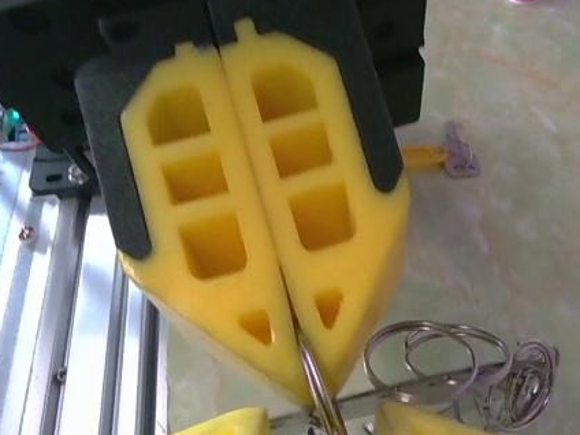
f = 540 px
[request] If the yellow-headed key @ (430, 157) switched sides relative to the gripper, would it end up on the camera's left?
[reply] yes
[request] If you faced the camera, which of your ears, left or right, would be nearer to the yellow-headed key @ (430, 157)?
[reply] left
